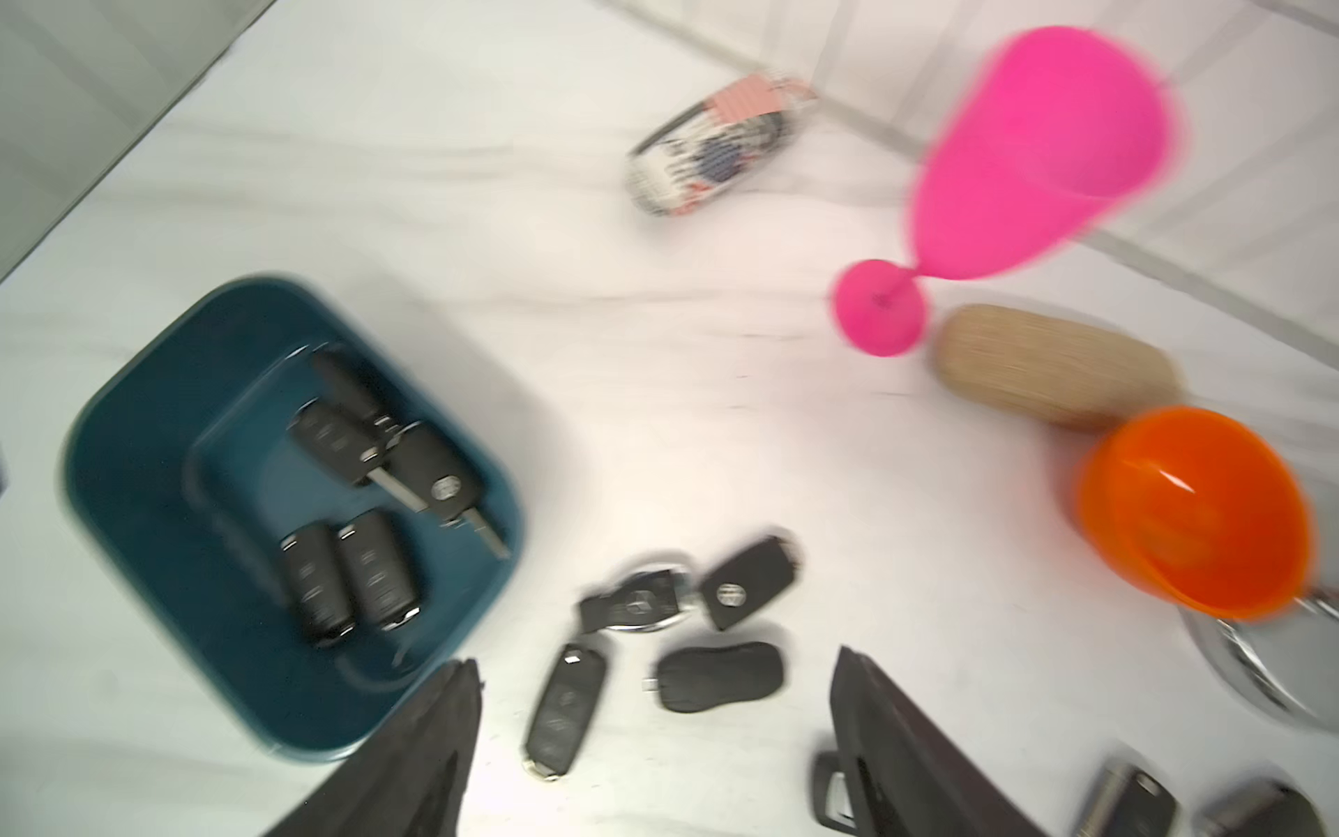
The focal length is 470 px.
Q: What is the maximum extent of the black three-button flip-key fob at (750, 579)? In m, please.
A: 0.069 metres
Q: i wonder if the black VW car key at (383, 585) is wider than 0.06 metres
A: no
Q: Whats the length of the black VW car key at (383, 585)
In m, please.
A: 0.067 metres
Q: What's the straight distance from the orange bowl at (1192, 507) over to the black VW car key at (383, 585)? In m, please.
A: 0.519 metres
